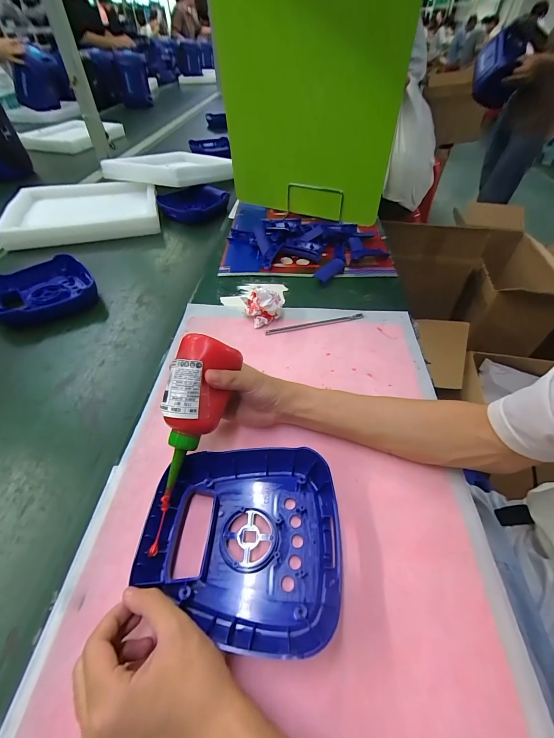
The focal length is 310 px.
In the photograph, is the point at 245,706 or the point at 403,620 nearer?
the point at 245,706

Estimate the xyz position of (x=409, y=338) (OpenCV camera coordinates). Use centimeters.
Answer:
(22.1, -5.1, 52.1)

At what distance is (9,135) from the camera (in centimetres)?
103.3

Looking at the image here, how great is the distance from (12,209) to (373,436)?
1.115 meters

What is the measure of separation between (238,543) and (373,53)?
912 mm

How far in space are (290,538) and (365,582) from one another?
7.8 centimetres

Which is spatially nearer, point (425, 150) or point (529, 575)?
point (529, 575)

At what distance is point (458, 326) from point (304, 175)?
0.764 metres

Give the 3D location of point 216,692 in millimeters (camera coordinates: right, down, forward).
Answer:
(-39, 210, 202)

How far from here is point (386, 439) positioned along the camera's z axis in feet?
1.157

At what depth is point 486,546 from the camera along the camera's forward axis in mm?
313

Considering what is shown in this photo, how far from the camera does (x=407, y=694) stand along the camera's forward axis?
24.5cm

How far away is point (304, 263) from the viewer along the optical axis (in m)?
0.688

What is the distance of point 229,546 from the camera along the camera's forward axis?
0.306 meters

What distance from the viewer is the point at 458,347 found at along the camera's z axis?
3.667 ft

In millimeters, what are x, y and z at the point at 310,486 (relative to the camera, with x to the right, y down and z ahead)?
(37, 130, 346)

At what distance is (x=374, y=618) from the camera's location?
0.277m

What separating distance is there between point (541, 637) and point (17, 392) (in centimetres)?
72.1

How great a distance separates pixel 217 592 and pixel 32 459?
0.950ft

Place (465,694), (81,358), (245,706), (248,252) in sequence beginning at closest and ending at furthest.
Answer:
1. (245,706)
2. (465,694)
3. (81,358)
4. (248,252)

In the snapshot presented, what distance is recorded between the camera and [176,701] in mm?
194

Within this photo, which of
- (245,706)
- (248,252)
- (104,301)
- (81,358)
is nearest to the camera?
(245,706)

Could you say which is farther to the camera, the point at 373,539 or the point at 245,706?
the point at 373,539
